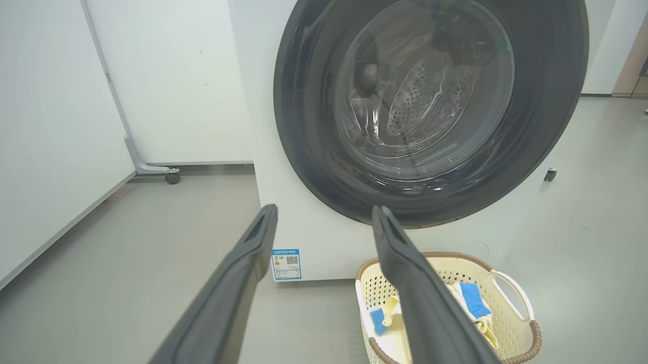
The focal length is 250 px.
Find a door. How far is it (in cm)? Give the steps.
Position in the image: (304, 127)
Endpoints: (275, 114), (572, 114)
Apparent span = 572 - 275 = 297 px
Physical span ≈ 47.5 cm
Distance = focal length · physical span / apparent span = 250 · 47.5 / 297 = 40.0 cm
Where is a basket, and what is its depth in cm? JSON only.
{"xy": [526, 344], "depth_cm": 38.5}
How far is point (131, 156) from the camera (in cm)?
107.0
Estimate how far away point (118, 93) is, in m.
0.975
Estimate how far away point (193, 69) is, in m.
0.954
